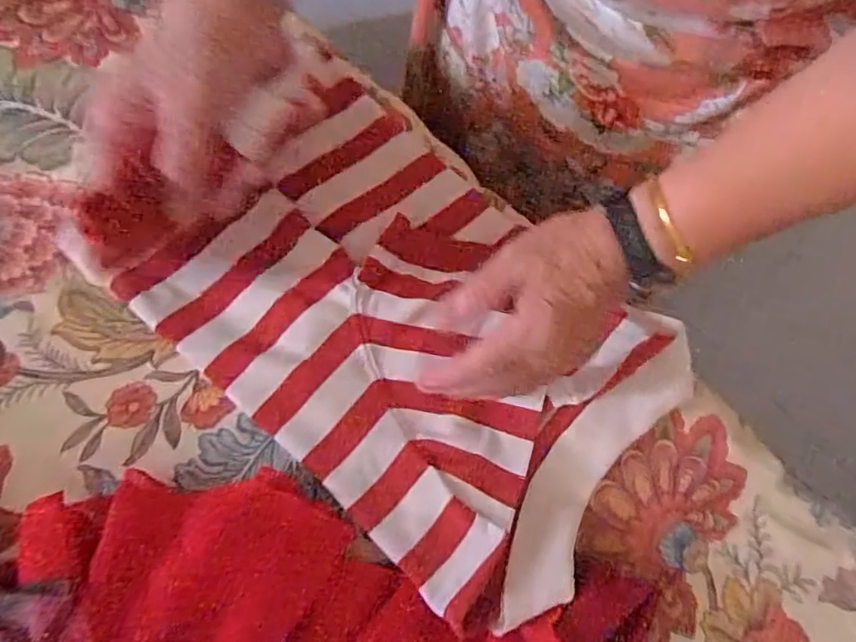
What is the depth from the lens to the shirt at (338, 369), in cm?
41.3
